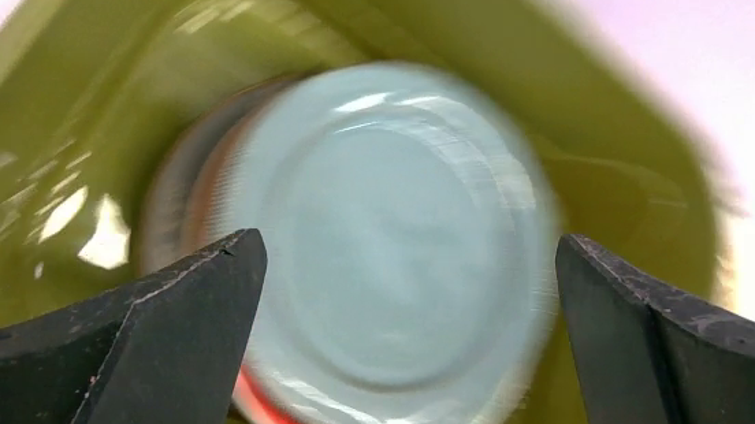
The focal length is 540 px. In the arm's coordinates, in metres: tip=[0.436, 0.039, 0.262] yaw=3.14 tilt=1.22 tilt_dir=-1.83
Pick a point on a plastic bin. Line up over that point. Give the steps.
Plastic bin: at (119, 48)
Going straight down, the gripper lands at: (253, 278)
Gap right in the image ≈ -0.071 m
Gap up in the image ≈ 0.115 m
Image right, in the arm's axes = (cos(yaw), sin(yaw)) = (cos(3.14), sin(3.14)) = (-1.000, 0.002)
Image up, in the arm's axes = (-sin(yaw), cos(yaw)) = (-0.002, -1.000)
Move = gap right × image right + gap up × image up = -0.071 × (-1.000, 0.002) + 0.115 × (-0.002, -1.000) = (0.071, -0.115) m
Target = tip + move = (0.436, 0.039) + (0.071, -0.115) = (0.507, -0.076) m
Distance to move = √(0.071² + (-0.115)²) = 0.135 m
Lined up before the move (within 0.02 m)? 0.135 ≥ 0.02, so no
